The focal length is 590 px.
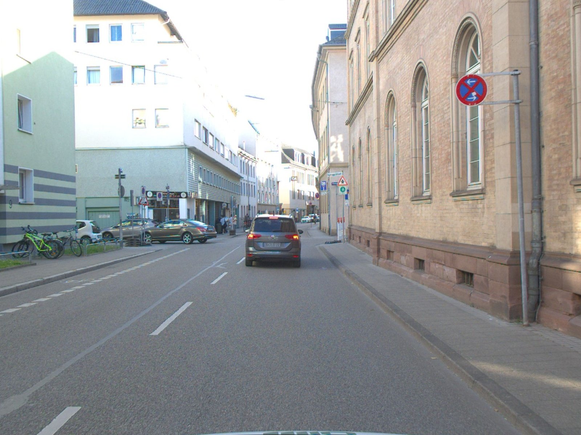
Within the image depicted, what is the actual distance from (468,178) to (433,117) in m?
1.91

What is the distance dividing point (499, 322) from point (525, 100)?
2931 mm

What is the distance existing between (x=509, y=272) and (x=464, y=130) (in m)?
3.34

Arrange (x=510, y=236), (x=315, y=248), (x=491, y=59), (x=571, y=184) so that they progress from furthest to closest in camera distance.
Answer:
(x=315, y=248)
(x=491, y=59)
(x=510, y=236)
(x=571, y=184)

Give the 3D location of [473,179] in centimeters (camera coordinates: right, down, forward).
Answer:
(329, -64, 1061)

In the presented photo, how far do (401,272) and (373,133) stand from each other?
7830mm

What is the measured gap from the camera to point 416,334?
315 inches

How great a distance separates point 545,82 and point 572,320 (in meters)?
3.03

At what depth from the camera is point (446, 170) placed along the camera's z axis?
37.0 ft

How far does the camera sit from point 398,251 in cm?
1504

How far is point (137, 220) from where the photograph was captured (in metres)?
38.9

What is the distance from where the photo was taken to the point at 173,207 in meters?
43.5

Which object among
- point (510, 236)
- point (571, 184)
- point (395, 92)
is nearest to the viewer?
point (571, 184)

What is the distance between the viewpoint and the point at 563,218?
7.65 meters

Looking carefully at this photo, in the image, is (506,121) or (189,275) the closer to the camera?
(506,121)

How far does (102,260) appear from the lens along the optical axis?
2160 cm

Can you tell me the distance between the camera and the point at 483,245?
30.9 ft

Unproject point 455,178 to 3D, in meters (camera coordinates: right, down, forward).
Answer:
(3.01, -0.68, 10.78)

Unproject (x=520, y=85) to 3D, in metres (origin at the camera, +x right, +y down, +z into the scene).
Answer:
(3.03, -1.67, 7.79)

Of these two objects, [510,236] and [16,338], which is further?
[510,236]

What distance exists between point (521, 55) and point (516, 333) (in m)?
3.63

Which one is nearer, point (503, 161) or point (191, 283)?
point (503, 161)

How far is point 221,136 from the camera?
61.9 metres
